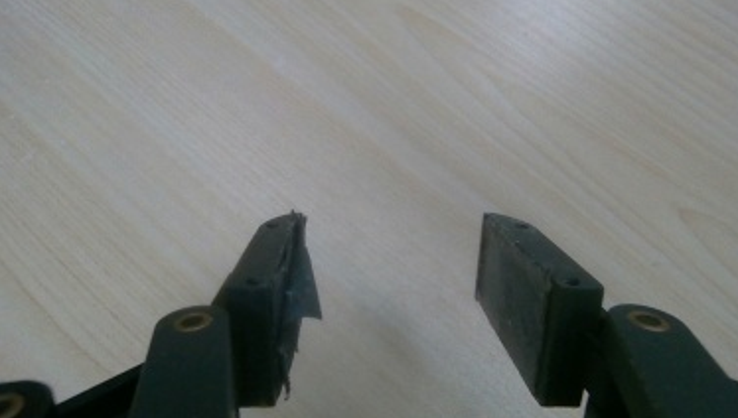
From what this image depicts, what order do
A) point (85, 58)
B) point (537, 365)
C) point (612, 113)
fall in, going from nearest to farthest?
point (537, 365)
point (85, 58)
point (612, 113)

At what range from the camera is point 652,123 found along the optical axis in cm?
19.0

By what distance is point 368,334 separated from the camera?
0.14 meters

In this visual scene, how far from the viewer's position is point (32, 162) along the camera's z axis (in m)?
0.14

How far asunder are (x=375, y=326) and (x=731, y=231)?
0.15m

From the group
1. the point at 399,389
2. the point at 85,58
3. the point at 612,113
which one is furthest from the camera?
the point at 612,113

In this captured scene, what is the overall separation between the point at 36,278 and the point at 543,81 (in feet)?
0.68

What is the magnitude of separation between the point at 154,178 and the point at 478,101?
0.426 feet

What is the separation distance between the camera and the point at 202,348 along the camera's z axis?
6.0 cm

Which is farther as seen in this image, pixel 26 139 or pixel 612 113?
pixel 612 113

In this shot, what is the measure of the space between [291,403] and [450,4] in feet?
0.58

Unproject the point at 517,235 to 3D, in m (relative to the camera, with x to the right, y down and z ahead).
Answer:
(0.030, 0.005, 0.088)

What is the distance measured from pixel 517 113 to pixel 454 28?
0.05 meters

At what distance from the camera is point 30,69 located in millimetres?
157

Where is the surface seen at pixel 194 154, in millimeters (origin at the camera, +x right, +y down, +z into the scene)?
(-64, -20, 155)

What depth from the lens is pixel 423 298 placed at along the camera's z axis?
15.0 centimetres

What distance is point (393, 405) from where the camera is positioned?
13.7cm

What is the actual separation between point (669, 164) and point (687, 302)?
58mm

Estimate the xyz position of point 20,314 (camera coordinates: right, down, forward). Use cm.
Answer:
(-11.0, 3.3, 12.9)

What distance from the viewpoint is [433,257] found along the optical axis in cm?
15.6

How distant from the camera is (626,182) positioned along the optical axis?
0.18 meters

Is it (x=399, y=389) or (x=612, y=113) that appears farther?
(x=612, y=113)

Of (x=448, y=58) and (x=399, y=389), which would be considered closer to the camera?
(x=399, y=389)
